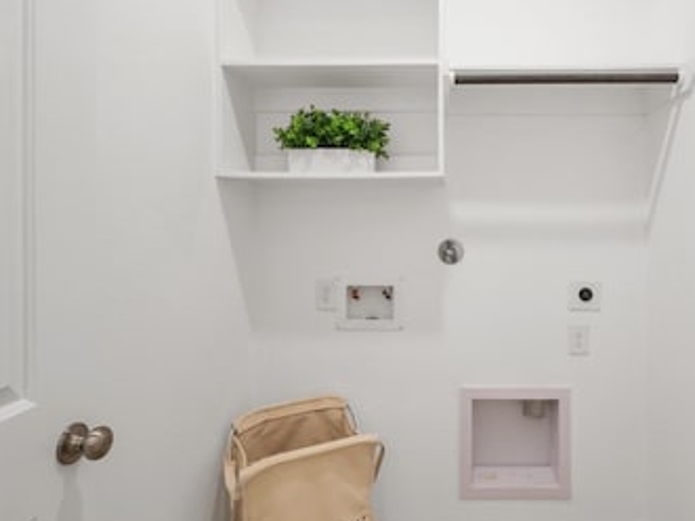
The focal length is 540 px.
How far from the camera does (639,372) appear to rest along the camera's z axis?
1.87 m

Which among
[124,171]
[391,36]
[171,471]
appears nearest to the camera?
[124,171]

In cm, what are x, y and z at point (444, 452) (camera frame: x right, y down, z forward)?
(38, 71, 204)

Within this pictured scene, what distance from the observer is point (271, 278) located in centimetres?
211

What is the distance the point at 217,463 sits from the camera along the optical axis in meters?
1.85

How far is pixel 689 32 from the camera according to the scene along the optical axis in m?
1.40

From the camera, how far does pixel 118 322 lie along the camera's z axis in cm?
129

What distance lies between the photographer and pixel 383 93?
6.35 ft

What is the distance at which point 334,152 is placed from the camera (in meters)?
1.72

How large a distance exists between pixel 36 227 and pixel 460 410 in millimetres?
1522

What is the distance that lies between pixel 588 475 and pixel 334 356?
3.42 feet

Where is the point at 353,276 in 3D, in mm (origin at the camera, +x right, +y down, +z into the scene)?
(45, 52, 2041)

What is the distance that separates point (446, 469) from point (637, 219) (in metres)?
1.17

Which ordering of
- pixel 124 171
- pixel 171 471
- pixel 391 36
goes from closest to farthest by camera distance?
pixel 124 171 < pixel 171 471 < pixel 391 36

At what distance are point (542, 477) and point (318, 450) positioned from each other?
37.0 inches

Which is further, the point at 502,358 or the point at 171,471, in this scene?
the point at 502,358

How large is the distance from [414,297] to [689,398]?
0.96m

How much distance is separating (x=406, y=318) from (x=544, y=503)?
33.7 inches

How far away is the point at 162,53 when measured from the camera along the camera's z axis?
4.71 feet

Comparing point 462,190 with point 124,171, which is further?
point 462,190

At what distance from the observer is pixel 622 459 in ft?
6.28

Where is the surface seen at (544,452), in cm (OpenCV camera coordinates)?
(79, 75, 207)
